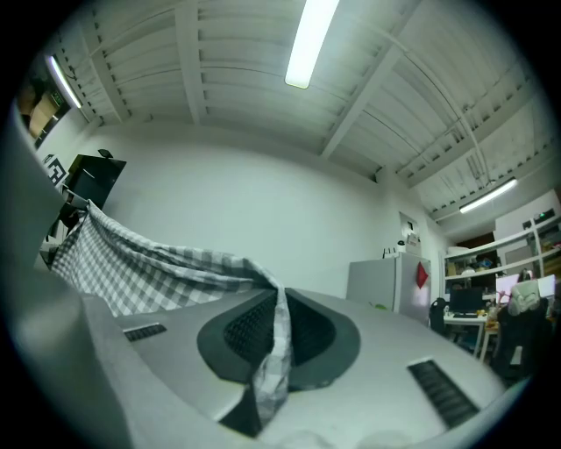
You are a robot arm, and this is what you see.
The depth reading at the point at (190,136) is 1.2 m.
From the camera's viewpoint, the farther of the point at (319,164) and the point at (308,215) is the point at (319,164).
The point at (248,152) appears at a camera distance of 1.3 m.
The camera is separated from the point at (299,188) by 1.3 m.
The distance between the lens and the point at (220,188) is 1.1 m.
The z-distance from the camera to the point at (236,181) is 1.2 m.
